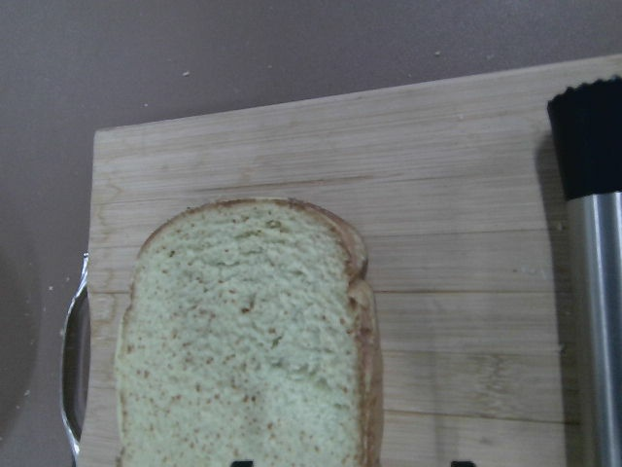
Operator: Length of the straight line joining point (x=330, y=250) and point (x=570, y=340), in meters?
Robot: 0.090 meters
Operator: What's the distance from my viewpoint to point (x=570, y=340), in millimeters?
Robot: 157 millimeters
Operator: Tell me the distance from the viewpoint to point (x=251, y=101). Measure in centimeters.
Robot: 23.0 centimeters
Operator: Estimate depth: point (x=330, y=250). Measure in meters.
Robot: 0.168 meters
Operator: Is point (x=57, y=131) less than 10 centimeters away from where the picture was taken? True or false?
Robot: False
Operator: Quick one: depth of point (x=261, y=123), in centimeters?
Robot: 20.6 centimeters
